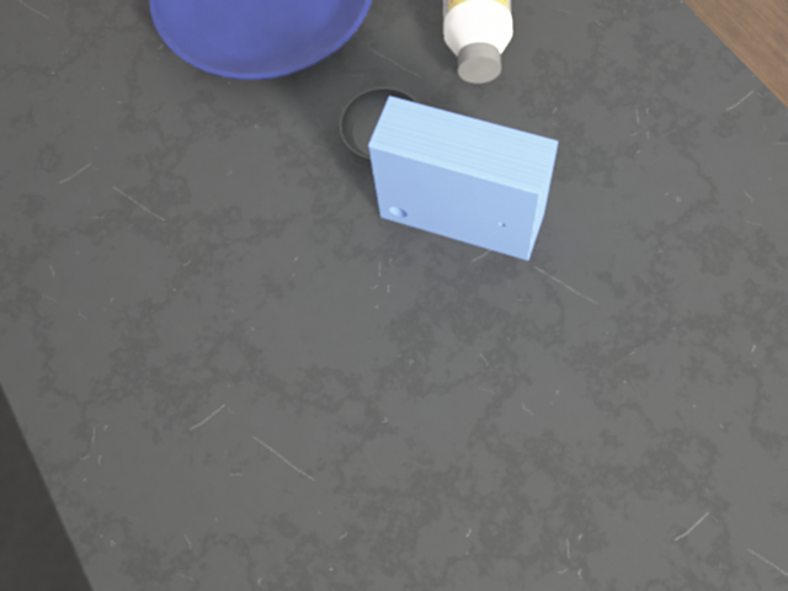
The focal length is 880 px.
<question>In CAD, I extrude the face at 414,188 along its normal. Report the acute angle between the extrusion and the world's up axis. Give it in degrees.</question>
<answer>90</answer>
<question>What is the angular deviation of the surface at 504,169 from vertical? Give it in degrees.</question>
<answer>90</answer>
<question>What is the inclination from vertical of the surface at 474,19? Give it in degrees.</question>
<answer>60</answer>
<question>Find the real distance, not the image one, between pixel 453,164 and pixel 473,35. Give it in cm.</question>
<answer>14</answer>
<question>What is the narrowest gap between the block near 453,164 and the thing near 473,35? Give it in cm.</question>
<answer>8</answer>
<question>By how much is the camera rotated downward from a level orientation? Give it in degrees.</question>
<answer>67</answer>
